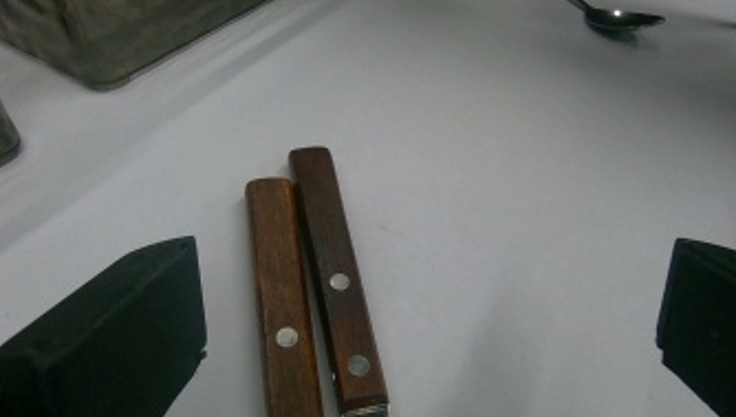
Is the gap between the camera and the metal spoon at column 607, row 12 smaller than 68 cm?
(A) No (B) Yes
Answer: B
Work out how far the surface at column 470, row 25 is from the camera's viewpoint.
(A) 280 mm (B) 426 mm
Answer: A
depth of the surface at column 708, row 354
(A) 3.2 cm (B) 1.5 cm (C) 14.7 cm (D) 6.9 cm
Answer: D
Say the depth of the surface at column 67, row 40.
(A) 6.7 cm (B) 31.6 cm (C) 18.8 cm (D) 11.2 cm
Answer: C
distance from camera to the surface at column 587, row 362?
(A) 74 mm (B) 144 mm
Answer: B
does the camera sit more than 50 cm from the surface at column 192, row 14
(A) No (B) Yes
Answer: A
